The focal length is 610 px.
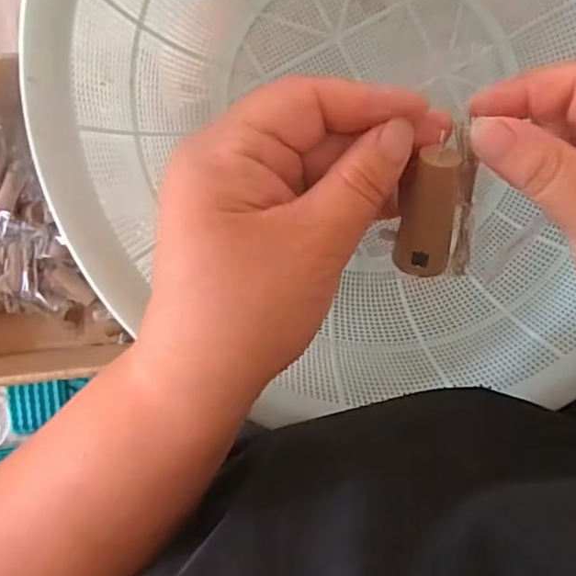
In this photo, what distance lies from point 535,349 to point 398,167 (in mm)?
167

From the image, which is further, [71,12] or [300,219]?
[71,12]

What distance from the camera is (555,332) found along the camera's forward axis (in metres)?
0.319

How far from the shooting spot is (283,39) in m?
0.353

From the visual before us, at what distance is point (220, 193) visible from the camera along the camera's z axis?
0.603 ft

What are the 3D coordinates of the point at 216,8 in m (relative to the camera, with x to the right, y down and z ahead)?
(-0.039, -0.160, 0.341)

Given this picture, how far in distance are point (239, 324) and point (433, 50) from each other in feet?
0.854

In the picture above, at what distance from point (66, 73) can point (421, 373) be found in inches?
8.77

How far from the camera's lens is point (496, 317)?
1.150 feet

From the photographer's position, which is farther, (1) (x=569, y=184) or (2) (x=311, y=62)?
(2) (x=311, y=62)

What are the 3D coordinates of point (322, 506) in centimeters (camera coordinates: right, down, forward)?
(1.4, 7.4, 21.6)

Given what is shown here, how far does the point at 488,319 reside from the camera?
13.84 inches

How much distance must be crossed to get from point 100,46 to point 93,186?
6.8 cm

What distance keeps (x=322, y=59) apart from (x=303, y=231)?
213 millimetres

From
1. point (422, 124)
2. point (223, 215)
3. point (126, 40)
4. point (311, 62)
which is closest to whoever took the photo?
point (223, 215)

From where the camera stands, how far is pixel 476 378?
317 millimetres

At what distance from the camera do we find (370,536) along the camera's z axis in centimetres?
20.1

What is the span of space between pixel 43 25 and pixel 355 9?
18.7 centimetres

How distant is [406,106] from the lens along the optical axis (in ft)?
0.658

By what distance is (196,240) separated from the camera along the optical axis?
0.186 m

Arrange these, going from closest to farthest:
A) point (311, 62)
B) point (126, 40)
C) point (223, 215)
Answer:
point (223, 215)
point (126, 40)
point (311, 62)

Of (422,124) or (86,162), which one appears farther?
(86,162)

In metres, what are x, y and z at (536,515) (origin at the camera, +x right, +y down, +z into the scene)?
(0.087, 0.078, 0.207)
